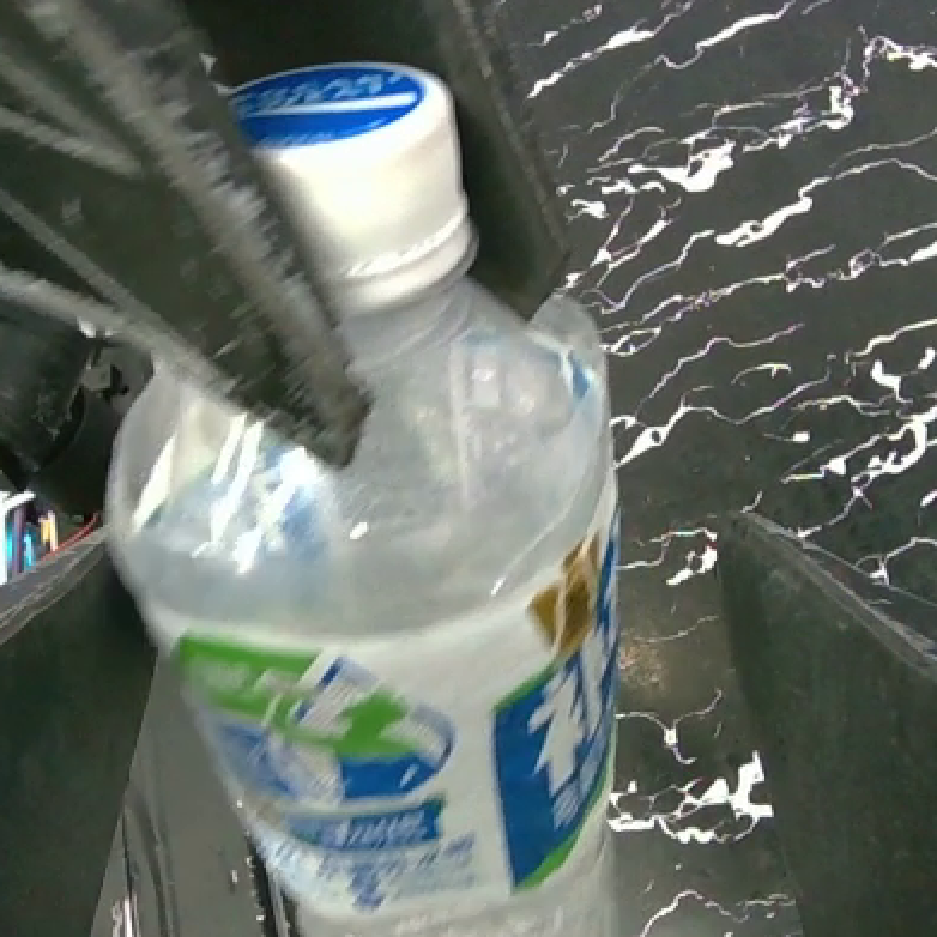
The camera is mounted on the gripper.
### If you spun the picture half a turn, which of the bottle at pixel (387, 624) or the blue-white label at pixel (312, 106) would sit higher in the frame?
the bottle

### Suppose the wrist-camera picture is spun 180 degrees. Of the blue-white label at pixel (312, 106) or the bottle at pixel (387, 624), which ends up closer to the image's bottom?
the blue-white label

